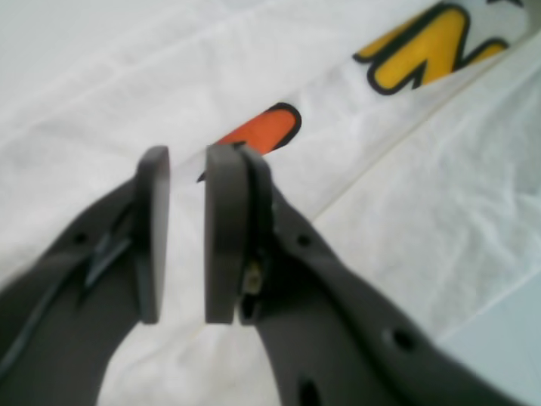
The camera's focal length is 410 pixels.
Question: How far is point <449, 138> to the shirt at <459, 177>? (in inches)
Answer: 0.8 in

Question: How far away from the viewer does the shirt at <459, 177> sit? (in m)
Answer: 0.239 m

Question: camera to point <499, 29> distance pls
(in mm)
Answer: 250 mm

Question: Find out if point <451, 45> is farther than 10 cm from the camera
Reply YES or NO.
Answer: YES

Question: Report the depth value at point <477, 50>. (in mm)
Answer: 246 mm

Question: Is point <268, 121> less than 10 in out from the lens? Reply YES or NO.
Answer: YES

